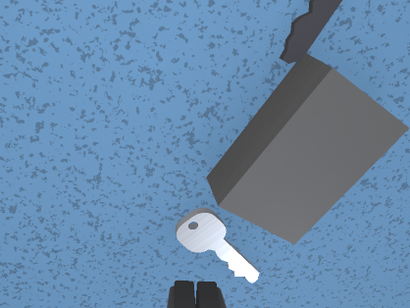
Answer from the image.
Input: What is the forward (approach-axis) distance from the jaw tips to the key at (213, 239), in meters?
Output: 0.018 m
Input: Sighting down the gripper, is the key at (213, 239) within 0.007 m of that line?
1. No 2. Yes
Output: 1
